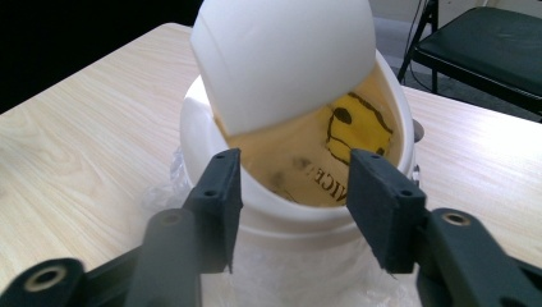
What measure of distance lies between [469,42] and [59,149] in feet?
3.538

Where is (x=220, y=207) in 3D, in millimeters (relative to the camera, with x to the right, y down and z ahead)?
(-13, 14, 71)

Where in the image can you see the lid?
(284,58)

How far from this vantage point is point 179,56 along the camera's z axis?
1.688 ft

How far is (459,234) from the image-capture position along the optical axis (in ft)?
0.199

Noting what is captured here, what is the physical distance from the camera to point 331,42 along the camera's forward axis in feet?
0.404

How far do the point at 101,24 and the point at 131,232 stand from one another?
654 millimetres

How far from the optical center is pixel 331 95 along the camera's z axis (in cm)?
13.2

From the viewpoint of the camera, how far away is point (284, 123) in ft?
0.424

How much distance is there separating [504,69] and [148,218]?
945mm

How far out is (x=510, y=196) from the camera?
0.267 m

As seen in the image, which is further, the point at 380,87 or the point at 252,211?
the point at 380,87

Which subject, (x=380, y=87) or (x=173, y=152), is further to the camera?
(x=173, y=152)

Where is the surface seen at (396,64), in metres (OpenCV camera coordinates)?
(0.688, -0.485, 1.496)

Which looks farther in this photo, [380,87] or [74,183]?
[74,183]

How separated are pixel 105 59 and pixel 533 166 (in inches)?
26.56

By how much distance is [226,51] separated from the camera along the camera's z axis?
11.4 centimetres

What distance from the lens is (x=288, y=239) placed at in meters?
0.124

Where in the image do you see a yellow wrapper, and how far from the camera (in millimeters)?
(358, 124), 211 millimeters
